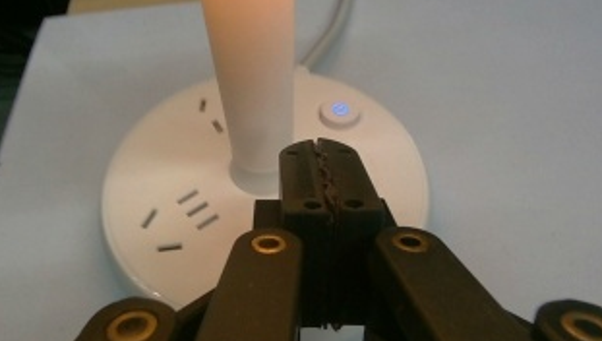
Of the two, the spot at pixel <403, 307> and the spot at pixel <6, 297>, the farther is the spot at pixel <6, 297>.
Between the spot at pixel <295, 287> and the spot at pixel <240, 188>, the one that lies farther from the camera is the spot at pixel <240, 188>.
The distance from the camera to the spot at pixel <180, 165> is sixteen centimetres.
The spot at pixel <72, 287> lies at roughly sixteen centimetres from the camera.
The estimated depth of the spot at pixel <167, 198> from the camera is fifteen centimetres.
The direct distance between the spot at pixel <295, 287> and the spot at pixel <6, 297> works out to fifteen centimetres.
